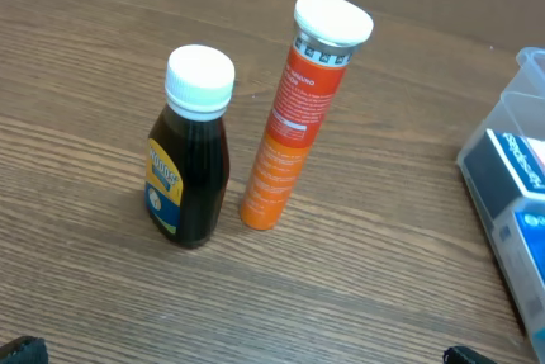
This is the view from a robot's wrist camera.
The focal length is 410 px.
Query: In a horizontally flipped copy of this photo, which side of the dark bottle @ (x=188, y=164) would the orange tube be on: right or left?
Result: Left
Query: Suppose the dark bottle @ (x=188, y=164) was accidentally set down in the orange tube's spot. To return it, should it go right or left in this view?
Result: Left
